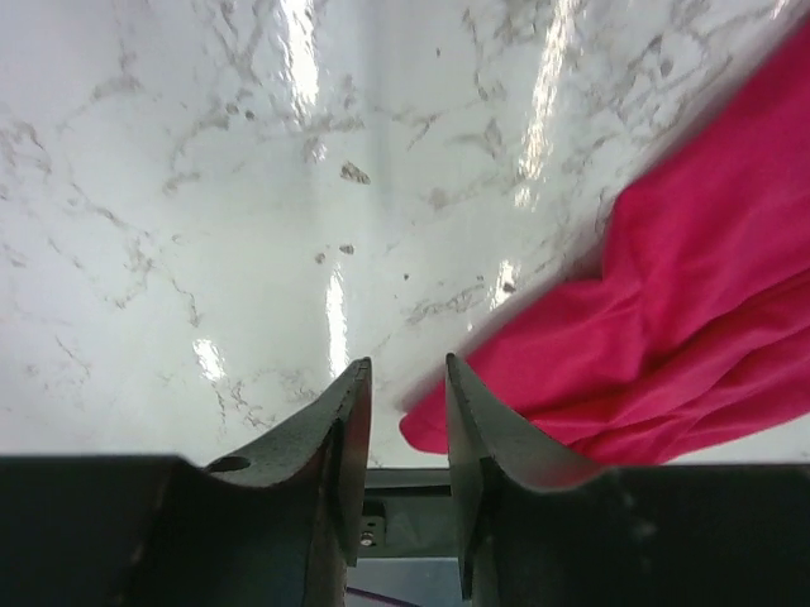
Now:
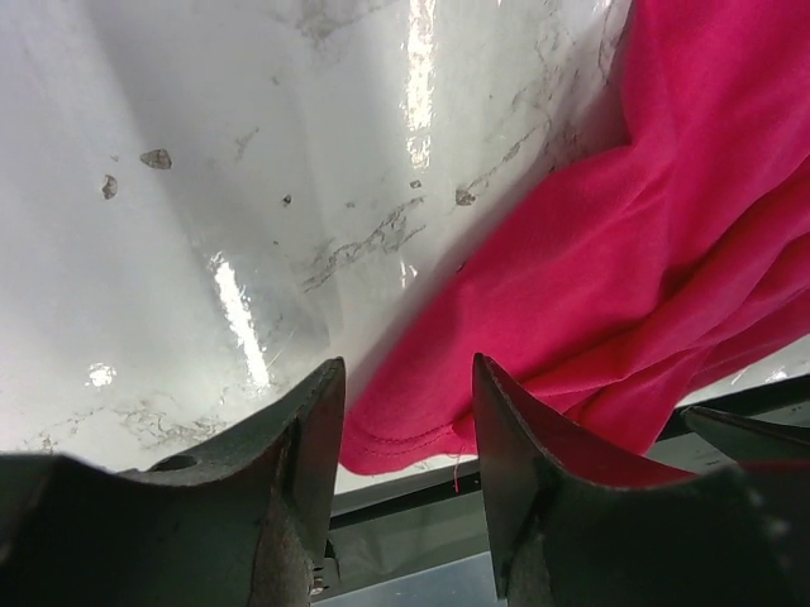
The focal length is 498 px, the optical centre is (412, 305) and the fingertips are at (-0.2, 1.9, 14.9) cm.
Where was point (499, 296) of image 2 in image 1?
[524, 351]
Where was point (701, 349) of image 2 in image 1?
[685, 418]
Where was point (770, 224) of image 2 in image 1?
[720, 337]
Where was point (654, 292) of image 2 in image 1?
[636, 368]
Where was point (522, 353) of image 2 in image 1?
[540, 392]
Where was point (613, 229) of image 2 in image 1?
[600, 322]
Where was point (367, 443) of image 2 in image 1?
[426, 429]
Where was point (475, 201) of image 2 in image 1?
[515, 291]
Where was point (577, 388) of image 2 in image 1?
[578, 425]
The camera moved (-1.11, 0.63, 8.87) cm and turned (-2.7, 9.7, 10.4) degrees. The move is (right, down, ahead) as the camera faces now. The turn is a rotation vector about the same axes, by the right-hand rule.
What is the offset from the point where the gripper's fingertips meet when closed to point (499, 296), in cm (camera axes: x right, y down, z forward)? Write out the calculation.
Match in image 1: (524, 351)
Lens distortion: small
With the camera's turn undone = (524, 351) rotated by (2.7, -9.7, -10.4) degrees = (442, 314)
Disparity in x = 442 − 499 = -57 px
Pixels from centre = 442 − 412 = 30 px
Depth = (focal length × move right − pixels from centre × move ahead) ÷ disparity = (498 × (-1.11) − 30 × 8.87) ÷ (-57) = (-552.78 − 266.1) ÷ (-57) = -818.88 ÷ (-57) = 14.4 cm
Right of the camera = (x − centre x) × depth ÷ focal length = (499 − 412) × 14.4 ÷ 498 = 2.5 cm
Down from the camera = (y − centre y) × depth ÷ focal length = (296 − 305) × 14.4 ÷ 498 = -0.3 cm
Offset = (right, down, depth) − fingertips = (2.5, -0.3, 14.4) − (-0.2, 1.9, 14.9) = (2.7, -2.2, -0.5) cm
Between the fingers? maybe
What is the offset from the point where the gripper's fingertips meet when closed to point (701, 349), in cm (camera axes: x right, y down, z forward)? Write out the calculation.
Match in image 1: (685, 418)
Lens distortion: small
With the camera's turn undone = (685, 418) rotated by (2.7, -9.7, -10.4) degrees = (595, 347)
Disparity in x = 595 − 701 = -106 px
Pixels from centre = 595 − 412 = 183 px
Depth = (focal length × move right − pixels from centre × move ahead) ÷ disparity = (498 × (-1.11) − 183 × 8.87) ÷ (-106) = (-552.78 − 1623.21) ÷ (-106) = -2175.99 ÷ (-106) = 20.5 cm
Right of the camera ≈ 12.1 cm
Down from the camera ≈ 1.8 cm
Offset = (right, down, depth) − fingertips = (12.1, 1.8, 20.5) − (-0.2, 1.9, 14.9) = (12.3, -0.1, 5.6) cm
Between the fingers? no
